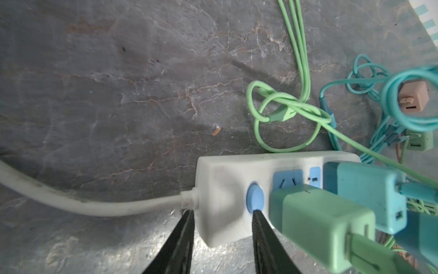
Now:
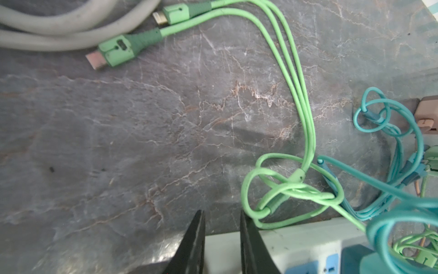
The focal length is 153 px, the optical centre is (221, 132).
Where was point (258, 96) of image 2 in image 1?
[272, 40]
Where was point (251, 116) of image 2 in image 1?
[266, 54]
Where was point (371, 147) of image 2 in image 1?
[360, 110]
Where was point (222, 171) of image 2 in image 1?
[242, 91]
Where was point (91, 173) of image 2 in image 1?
[149, 61]
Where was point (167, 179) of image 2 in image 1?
[201, 83]
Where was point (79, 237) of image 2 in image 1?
[138, 107]
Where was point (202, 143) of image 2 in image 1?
[228, 63]
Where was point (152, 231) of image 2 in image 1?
[188, 121]
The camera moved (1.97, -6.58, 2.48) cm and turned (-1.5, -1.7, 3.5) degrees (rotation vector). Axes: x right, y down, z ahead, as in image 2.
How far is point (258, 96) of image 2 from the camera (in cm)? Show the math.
Same point in image 1: (272, 40)
Lens distortion: small, but non-square pixels can throw off triangulation
Depth by eye ≈ 12.4 cm
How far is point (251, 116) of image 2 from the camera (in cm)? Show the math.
Same point in image 1: (266, 54)
Lens distortion: small, but non-square pixels can throw off triangulation
Depth by eye ≈ 12.1 cm
